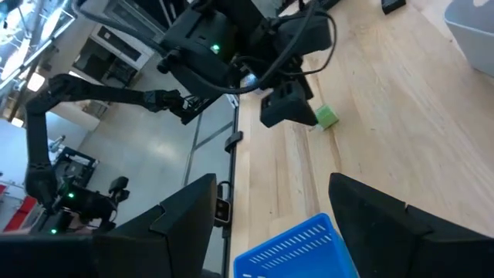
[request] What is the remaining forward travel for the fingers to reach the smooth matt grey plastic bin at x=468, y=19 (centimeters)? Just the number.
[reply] 21.2
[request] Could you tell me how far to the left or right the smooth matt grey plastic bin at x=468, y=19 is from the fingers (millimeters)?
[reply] right: 236
